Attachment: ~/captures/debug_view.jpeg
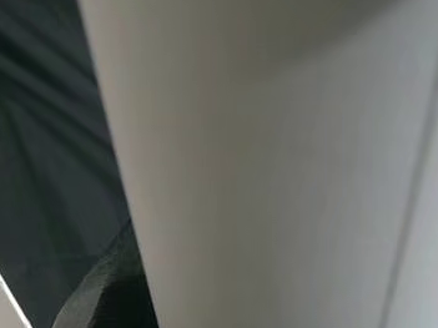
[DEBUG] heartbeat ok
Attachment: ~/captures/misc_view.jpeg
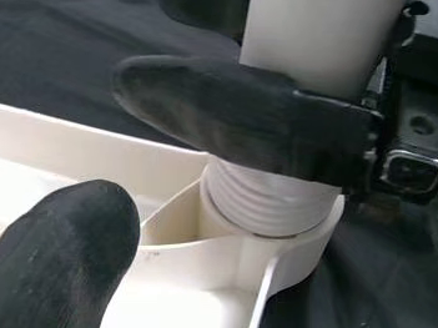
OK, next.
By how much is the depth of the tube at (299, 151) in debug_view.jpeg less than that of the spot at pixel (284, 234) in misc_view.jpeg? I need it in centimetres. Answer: 11.5cm.
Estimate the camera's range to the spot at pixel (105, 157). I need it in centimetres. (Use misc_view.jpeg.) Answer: ~19.5cm.
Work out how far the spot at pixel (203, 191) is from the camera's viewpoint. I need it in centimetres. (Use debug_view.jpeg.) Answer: ~5.2cm.
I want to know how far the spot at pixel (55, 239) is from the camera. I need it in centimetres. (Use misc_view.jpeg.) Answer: ~7.3cm.
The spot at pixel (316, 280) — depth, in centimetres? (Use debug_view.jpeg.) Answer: ~5.3cm.
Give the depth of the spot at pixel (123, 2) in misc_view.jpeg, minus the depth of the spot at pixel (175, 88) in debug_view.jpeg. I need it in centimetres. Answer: 29.0cm.
